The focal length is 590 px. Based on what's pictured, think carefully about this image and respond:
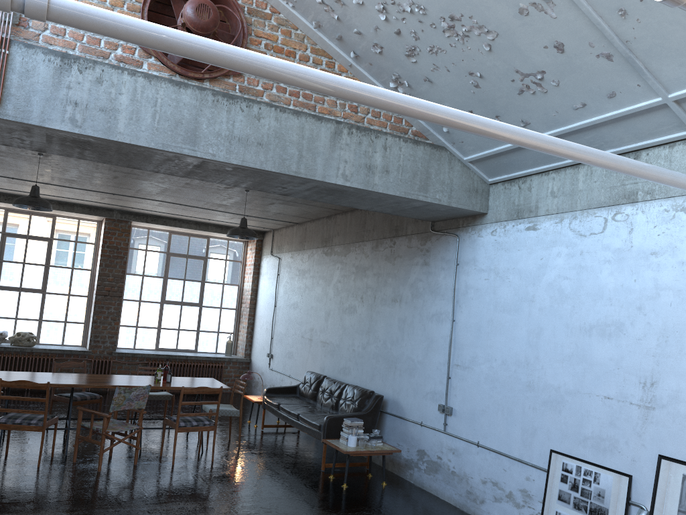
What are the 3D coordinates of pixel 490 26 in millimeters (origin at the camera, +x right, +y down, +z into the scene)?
(1207, -1887, 4856)

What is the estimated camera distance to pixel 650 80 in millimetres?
4513

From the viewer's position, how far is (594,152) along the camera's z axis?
10.8 feet

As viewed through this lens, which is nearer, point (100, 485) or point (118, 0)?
point (118, 0)

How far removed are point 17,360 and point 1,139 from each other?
7828 mm

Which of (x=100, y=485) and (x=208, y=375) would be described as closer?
(x=100, y=485)

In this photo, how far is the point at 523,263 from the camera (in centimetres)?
638

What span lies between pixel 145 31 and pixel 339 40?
160 inches

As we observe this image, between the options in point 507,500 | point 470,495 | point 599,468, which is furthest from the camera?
point 470,495

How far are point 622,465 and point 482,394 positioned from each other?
73.2 inches

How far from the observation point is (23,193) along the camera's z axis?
465 inches

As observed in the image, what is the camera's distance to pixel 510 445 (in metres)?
6.22

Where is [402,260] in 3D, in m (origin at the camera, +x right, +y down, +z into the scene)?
(0.86, 0.04, 8.60)

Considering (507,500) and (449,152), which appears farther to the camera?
(449,152)

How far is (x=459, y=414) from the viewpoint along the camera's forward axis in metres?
7.02

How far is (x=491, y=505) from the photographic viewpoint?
637 cm

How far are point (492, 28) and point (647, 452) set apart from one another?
12.1ft

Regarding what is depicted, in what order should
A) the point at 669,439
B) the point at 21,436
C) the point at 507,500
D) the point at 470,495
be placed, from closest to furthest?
the point at 669,439, the point at 507,500, the point at 470,495, the point at 21,436

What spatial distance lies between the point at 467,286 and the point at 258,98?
3.29m

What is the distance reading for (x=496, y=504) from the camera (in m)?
6.30

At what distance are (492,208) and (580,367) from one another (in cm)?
219

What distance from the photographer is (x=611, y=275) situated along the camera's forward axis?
5.36 metres

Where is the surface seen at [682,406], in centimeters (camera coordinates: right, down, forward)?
(265, 116, 462)
